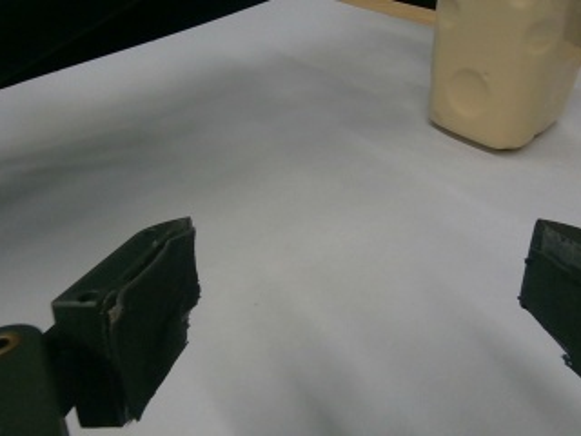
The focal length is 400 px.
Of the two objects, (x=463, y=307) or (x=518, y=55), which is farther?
(x=518, y=55)

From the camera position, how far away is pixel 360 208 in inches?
10.05

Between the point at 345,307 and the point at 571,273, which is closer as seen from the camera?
the point at 571,273

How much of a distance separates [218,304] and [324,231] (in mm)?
76

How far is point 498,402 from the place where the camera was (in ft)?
0.523

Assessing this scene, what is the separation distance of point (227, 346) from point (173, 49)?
42.7 centimetres

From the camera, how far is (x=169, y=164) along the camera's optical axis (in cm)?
32.4

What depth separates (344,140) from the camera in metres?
0.313

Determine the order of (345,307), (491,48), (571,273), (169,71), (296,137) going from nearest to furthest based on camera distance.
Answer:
(571,273) < (345,307) < (491,48) < (296,137) < (169,71)

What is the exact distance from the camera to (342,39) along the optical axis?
0.463 metres

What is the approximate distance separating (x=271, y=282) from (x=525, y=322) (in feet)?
0.431

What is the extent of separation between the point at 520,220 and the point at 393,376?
0.126m

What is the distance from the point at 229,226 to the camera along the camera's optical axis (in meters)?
0.262

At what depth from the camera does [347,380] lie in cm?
17.7

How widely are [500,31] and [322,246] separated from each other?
0.163 meters

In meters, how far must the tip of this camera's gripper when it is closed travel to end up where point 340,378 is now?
0.095

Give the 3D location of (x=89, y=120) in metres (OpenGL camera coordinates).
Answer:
(-0.195, 0.095, -0.399)

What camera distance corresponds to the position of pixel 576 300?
0.233 feet

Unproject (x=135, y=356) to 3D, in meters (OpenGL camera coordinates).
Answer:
(-0.027, -0.025, -0.072)

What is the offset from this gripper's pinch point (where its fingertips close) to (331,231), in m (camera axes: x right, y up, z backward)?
(0.009, -0.002, -0.133)

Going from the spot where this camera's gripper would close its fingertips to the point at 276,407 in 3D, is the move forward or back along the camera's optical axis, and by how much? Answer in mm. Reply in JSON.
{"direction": "forward", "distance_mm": 63}

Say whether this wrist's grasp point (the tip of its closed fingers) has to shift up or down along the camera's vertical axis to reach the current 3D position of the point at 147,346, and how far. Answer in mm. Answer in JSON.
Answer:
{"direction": "down", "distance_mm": 18}

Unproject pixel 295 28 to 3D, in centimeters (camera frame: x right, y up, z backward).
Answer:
(0.7, 24.5, -50.8)

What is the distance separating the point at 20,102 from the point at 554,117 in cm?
52.2

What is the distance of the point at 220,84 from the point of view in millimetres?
417

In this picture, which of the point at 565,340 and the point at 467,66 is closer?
the point at 565,340

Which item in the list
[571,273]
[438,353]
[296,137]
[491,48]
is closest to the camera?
[571,273]
